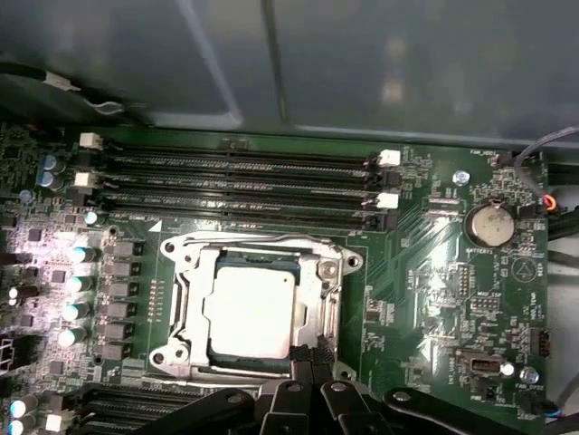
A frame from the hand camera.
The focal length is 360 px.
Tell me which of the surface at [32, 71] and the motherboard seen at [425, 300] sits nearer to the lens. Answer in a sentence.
Between the surface at [32, 71] and the motherboard seen at [425, 300], the one more in the foreground is the surface at [32, 71].
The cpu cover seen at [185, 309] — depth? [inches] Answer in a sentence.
The cpu cover seen at [185, 309] sits 7.0 inches from the camera.
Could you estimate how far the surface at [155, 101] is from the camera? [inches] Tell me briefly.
The surface at [155, 101] is at a depth of 6.6 inches.
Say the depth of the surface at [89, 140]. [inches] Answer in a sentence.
In this image, the depth of the surface at [89, 140] is roughly 6.9 inches.
